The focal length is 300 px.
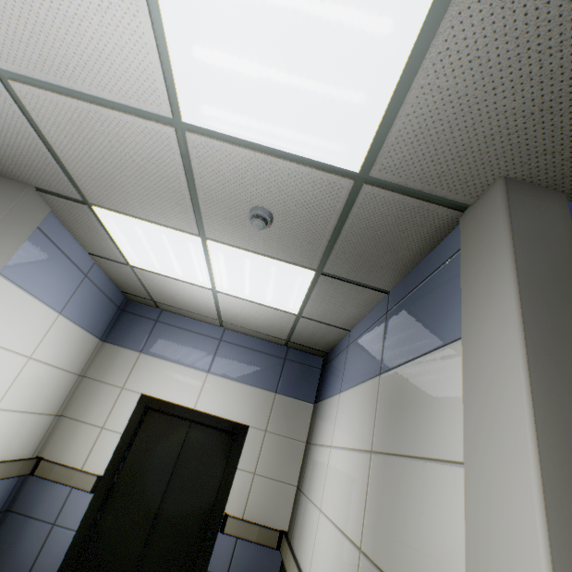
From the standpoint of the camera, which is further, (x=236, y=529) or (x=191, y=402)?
(x=191, y=402)

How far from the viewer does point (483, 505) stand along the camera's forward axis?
922 mm

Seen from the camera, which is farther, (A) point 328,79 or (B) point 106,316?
(B) point 106,316

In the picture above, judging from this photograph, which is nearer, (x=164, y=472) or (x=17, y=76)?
(x=17, y=76)

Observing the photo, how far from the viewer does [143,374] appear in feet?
13.3

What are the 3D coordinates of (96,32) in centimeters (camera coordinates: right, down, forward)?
(-81, -108, 127)

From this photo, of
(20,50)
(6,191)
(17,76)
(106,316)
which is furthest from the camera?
(106,316)

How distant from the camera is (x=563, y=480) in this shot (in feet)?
2.61

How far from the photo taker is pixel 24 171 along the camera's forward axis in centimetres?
229

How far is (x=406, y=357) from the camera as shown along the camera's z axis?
5.89 feet

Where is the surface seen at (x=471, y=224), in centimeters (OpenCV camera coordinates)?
(92, -31, 147)

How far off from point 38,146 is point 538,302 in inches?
115

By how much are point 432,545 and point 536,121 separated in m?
1.66

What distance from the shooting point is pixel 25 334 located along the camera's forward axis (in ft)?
9.31

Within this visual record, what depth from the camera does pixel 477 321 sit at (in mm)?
1212

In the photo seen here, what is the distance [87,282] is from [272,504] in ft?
11.4

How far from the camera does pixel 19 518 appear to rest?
10.6 feet

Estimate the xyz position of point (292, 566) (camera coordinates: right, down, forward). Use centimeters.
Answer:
(6, 255, 266)

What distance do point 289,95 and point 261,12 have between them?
290mm

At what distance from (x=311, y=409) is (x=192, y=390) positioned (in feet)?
5.47

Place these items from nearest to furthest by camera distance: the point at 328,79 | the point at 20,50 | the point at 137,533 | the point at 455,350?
the point at 328,79 → the point at 455,350 → the point at 20,50 → the point at 137,533

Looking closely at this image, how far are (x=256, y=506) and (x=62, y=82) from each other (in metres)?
4.30

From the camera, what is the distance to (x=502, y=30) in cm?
94
